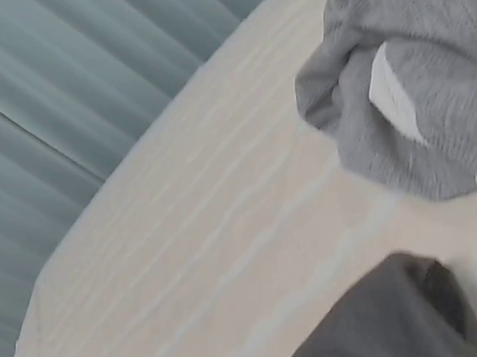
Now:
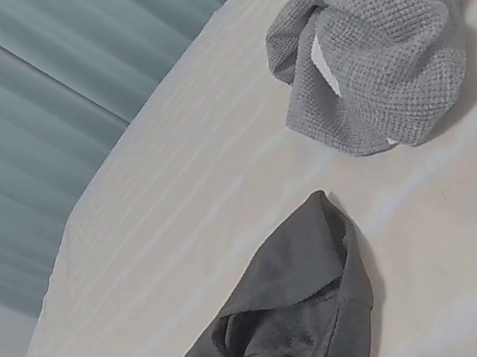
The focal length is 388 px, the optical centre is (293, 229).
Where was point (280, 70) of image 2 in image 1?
[312, 113]
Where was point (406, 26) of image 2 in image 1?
out of view
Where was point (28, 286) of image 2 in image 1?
out of view
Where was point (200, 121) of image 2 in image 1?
[203, 173]
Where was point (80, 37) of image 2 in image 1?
[58, 89]
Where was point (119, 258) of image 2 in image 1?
[110, 324]
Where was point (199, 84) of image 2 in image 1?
[194, 137]
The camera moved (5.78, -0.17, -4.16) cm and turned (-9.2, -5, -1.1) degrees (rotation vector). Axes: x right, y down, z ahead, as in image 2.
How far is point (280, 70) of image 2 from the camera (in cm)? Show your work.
Same point in image 1: (312, 113)
Lens distortion: too large to triangulate
Estimated depth ≈ 33.6 cm
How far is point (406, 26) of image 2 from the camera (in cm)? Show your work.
Same point in image 1: out of view, so can't triangulate
Estimated depth ≈ 17.7 cm
